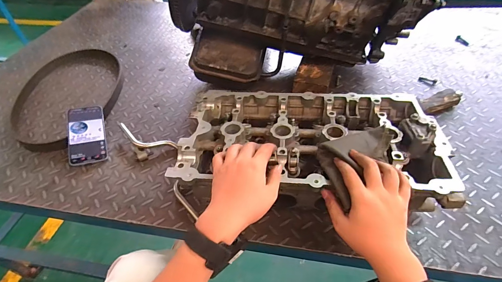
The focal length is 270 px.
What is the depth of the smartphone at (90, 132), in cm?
66.4
